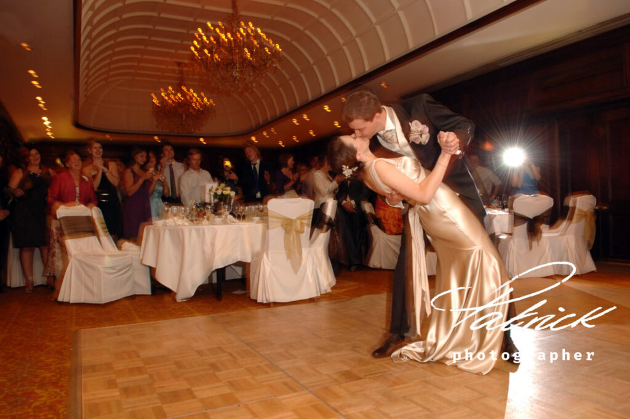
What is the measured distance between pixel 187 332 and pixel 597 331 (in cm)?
295

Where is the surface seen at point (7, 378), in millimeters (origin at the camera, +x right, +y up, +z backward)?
(-1720, -945, -2598)

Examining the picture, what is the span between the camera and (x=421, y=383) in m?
2.33

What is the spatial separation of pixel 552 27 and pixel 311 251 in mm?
4893

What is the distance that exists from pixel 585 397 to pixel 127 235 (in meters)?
5.18

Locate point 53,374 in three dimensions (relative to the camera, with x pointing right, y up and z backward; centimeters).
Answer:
(-150, -94, -266)

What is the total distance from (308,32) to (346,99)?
7.95m

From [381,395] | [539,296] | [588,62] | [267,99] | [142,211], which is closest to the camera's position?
[381,395]

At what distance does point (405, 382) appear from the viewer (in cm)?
236

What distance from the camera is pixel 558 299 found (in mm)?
4363

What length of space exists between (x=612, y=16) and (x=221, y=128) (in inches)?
488

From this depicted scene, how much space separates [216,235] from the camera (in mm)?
4652

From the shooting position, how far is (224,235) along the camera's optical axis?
470 centimetres

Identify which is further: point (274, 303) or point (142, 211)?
point (142, 211)

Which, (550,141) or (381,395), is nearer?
(381,395)

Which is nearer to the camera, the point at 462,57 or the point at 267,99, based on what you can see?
the point at 462,57

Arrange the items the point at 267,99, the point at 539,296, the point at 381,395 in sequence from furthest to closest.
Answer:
the point at 267,99 > the point at 539,296 > the point at 381,395

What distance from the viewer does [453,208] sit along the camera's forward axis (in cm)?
249

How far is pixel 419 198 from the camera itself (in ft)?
7.75

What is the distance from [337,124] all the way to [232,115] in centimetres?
460

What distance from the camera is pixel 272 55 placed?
25.3 ft

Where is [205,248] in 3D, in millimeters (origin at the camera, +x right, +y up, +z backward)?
(-1094, -391, -4648)

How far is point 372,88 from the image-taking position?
8.37ft
